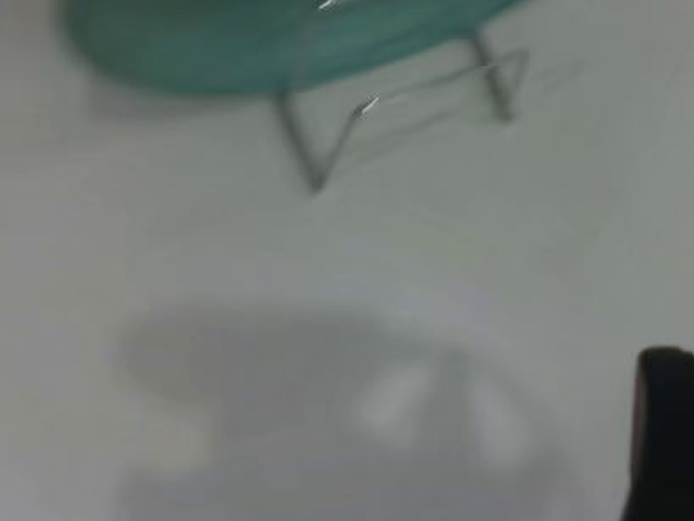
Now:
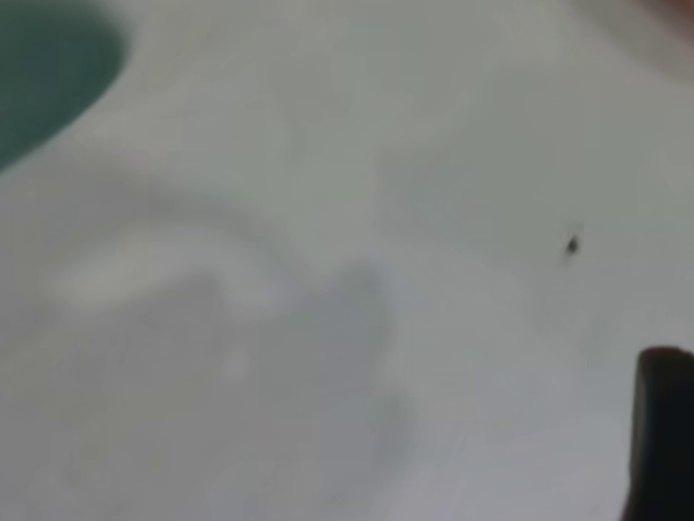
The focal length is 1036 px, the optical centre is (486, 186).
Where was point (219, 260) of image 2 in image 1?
[661, 64]
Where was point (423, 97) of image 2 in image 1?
out of view
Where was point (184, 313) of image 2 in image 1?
[640, 92]
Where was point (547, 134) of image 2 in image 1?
out of view
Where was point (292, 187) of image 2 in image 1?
out of view
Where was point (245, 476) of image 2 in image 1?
[673, 191]
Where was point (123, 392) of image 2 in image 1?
[607, 131]
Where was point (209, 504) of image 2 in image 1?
[652, 203]
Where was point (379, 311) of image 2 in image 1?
out of view
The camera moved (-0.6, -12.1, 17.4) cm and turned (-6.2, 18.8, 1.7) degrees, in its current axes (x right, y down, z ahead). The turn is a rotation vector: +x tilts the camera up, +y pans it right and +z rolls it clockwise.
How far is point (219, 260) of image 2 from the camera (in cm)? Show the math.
Match in image 1: (661, 64)
Lens distortion: small
Corrected for the turn = (661, 64) rotated by (6.2, -18.8, -1.7) degrees = (312, -53)
Parallax in y = -53 - 260 = -313 px
Pixels from centre = -53 - 186 = -239 px
Depth = (focal length · move down - pixels from centre · move ahead) / parallax = (1036 · (-12.1) - (-239) · 17.4) / (-313) = (-12535.6 - (-4158.6)) / (-313) = -8377 / (-313) = 26.8 cm
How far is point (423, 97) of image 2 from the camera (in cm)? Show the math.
Match in image 1: out of view, so can't triangulate
Depth by eye ≈ 29.8 cm
